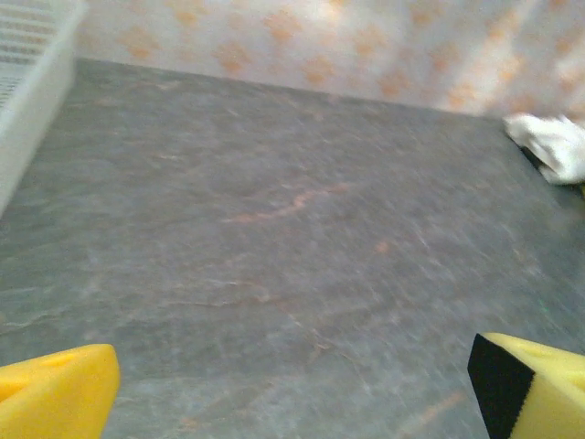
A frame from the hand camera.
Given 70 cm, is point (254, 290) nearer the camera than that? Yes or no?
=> Yes.
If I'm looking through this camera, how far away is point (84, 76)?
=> 51.4 cm.
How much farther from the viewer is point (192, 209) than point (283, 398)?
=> 10.8 cm.
